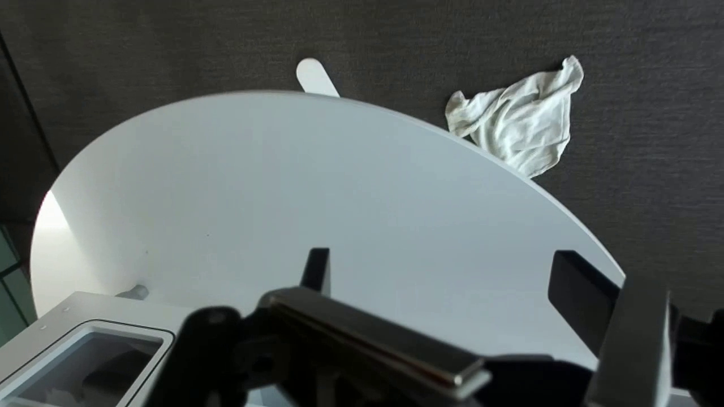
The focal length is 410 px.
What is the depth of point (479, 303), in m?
0.49
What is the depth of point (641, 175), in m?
1.11
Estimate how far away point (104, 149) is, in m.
0.53
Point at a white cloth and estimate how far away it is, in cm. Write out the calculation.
Location: (513, 119)
Edges: (511, 85), (539, 174)
Size in the image = √((539 - 511)² + (174 - 85)²) = 93 px
Physical size ≈ 26.0 cm
Depth = focal length × physical size / size in the image = 410 × 26.0 / 93 = 114.6 cm
